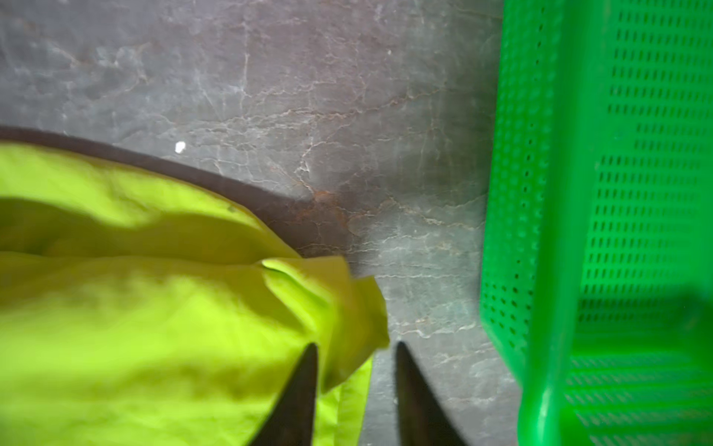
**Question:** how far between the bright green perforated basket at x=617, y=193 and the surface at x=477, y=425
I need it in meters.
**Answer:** Approx. 0.204 meters

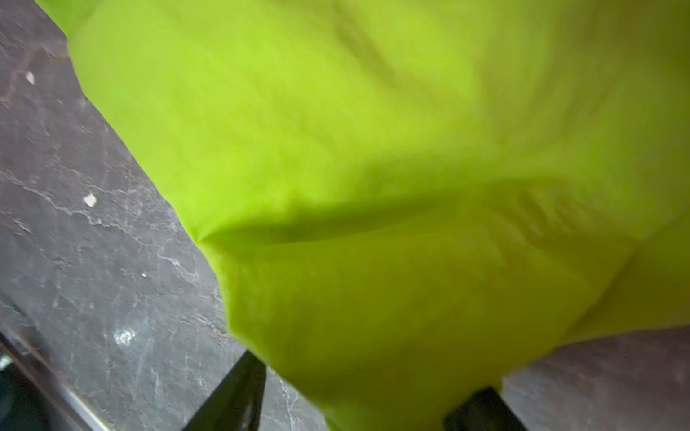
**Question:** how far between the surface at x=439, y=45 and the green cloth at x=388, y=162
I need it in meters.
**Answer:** Approx. 0.038 meters

